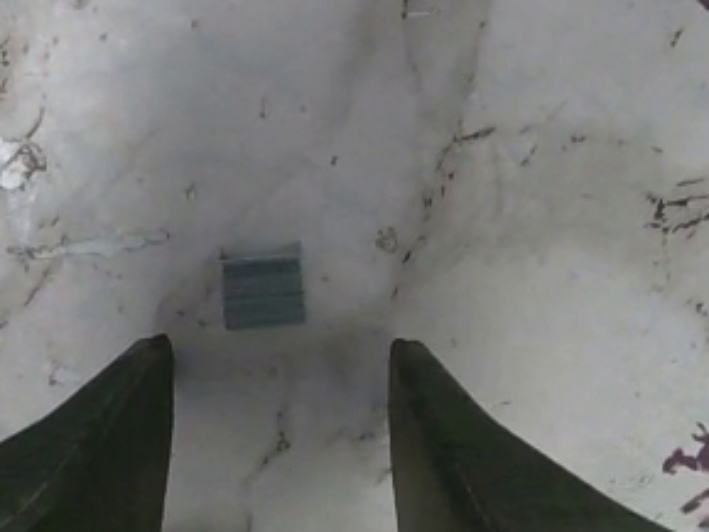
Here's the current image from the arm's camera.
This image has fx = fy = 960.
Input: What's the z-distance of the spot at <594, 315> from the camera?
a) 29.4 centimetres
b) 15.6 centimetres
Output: b
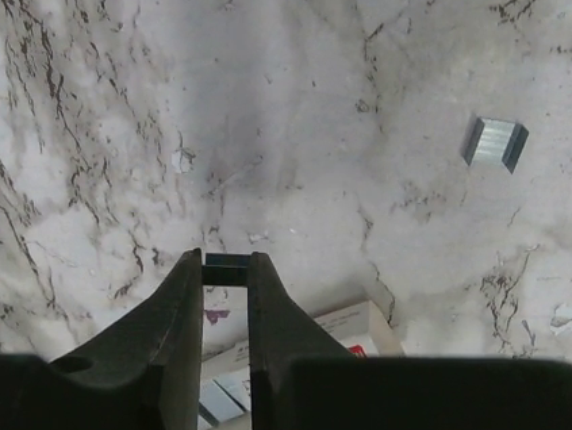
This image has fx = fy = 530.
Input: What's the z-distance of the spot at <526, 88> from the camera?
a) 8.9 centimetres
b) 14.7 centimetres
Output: b
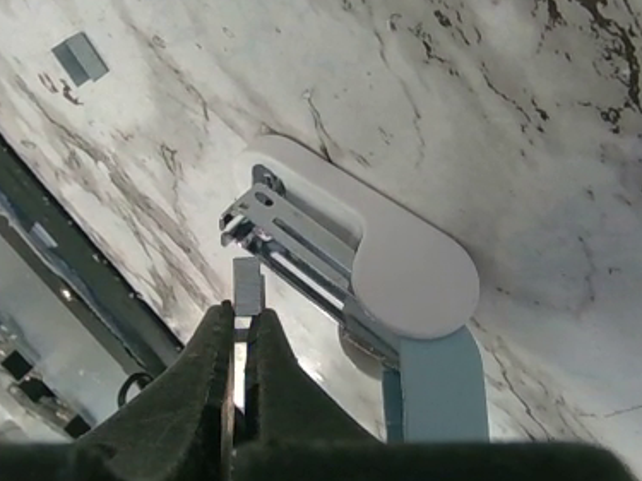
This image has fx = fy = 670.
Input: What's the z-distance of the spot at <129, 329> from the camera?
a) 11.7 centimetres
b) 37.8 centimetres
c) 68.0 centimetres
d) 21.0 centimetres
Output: b
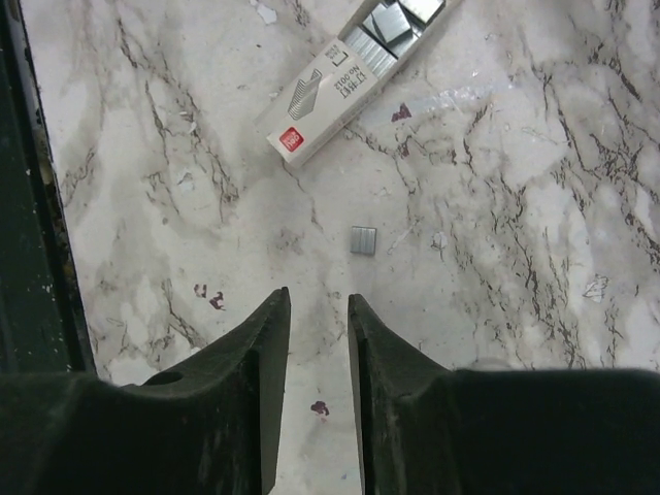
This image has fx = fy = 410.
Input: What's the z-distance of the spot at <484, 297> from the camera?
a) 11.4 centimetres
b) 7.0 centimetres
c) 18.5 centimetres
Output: c
